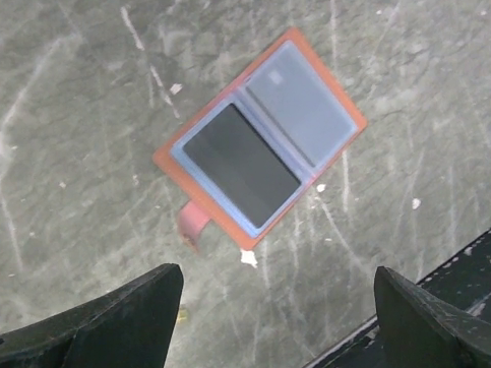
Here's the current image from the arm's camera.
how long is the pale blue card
3.7 inches

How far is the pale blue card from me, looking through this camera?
12.8 inches

